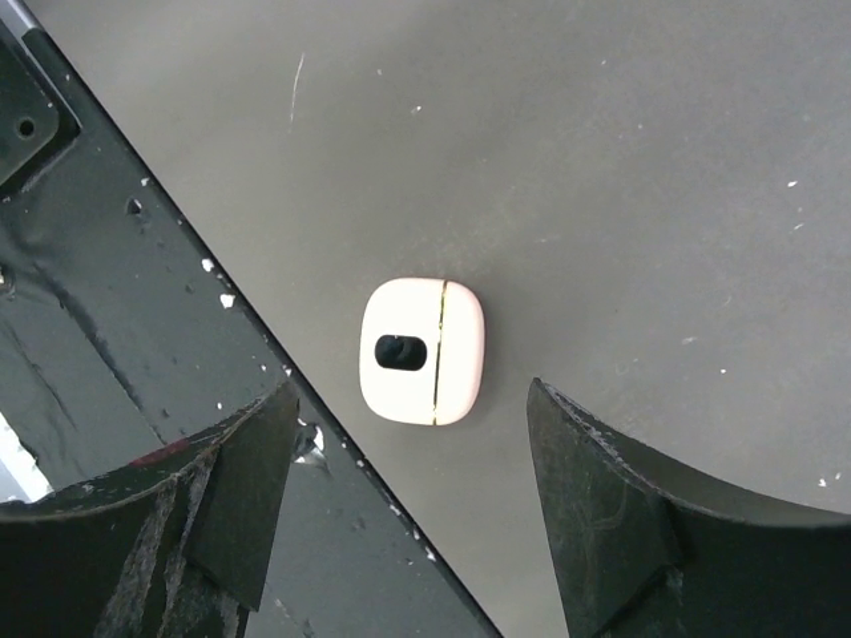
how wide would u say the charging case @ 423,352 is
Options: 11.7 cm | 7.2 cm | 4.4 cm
4.4 cm
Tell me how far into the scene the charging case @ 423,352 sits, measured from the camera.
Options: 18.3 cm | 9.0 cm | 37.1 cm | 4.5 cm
18.3 cm
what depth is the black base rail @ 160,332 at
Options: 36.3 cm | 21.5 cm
21.5 cm
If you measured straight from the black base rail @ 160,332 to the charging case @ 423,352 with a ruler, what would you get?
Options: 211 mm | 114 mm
114 mm
